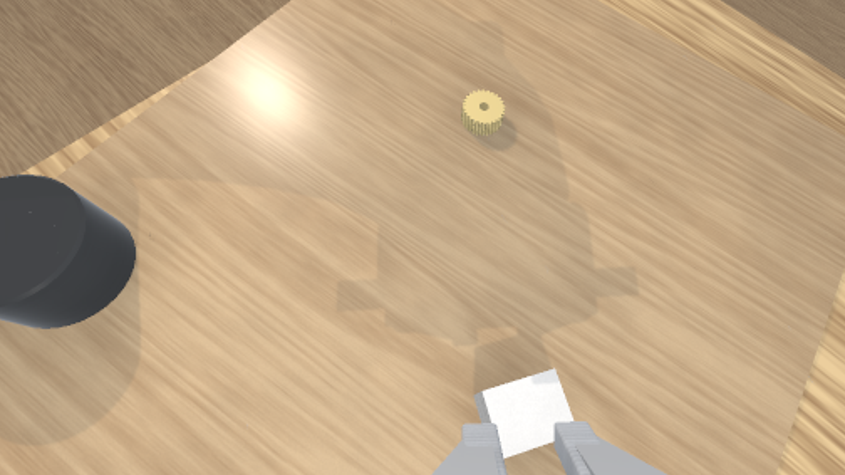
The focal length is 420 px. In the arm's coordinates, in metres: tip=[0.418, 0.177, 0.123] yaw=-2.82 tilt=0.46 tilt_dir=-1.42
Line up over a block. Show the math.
Block: at (525, 412)
Going straight down, the gripper lands at: (506, 433)
Error right in the image: about 0.007 m
Error up in the image: about 0.007 m
Image right, in the arm's axes = (cos(yaw), sin(yaw)) = (cos(-2.82), sin(-2.82)) = (-0.949, -0.316)
Image up, in the arm's axes = (-sin(yaw), cos(yaw)) = (0.316, -0.949)
Move = error right * image right + error up * image up = 0.007 * (-0.949, -0.316) + 0.007 * (0.316, -0.949) = (-0.004, -0.009) m
New position = tip + move = (0.418, 0.177) + (-0.004, -0.009) = (0.414, 0.168) m
Length of the move = sqrt((-0.004)^2 + (-0.009)^2) = 0.010 m
Lined up before moving (within 0.02 m)? 0.010 < 0.02, so yes
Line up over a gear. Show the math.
Gear: at (482, 113)
Going straight down, the gripper lands at: (506, 433)
Error right in the image: about -0.001 m
Error up in the image: about 0.158 m
Image right, in the arm's axes = (cos(yaw), sin(yaw)) = (cos(-2.82), sin(-2.82)) = (-0.949, -0.316)
Image up, in the arm's axes = (-sin(yaw), cos(yaw)) = (0.316, -0.949)
Move = error right * image right + error up * image up = -0.001 * (-0.949, -0.316) + 0.158 * (0.316, -0.949) = (0.051, -0.150) m
New position = tip + move = (0.418, 0.177) + (0.051, -0.150) = (0.469, 0.027) m
Length of the move = sqrt(0.051^2 + (-0.150)^2) = 0.158 m
Lined up before moving (within 0.02 m)? 0.158 >= 0.02, so no
